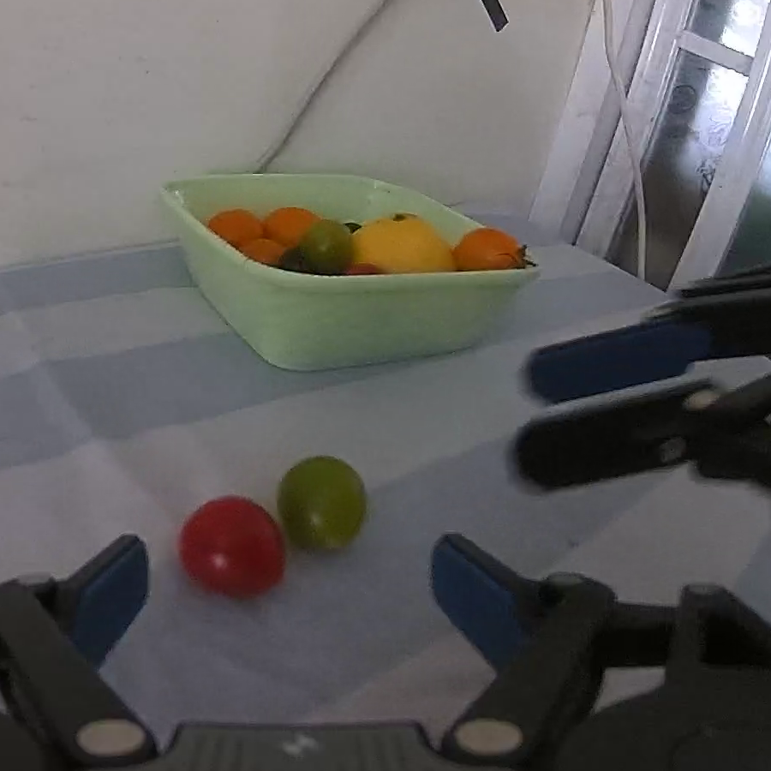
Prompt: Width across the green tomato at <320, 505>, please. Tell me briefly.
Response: 2.9 cm wide.

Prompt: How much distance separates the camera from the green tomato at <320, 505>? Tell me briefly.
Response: Roughly 19.3 cm from the viewpoint.

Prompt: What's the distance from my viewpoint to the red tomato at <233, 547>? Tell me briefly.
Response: 17.2 cm from the camera.

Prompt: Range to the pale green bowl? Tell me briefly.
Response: Maybe 28.1 cm.

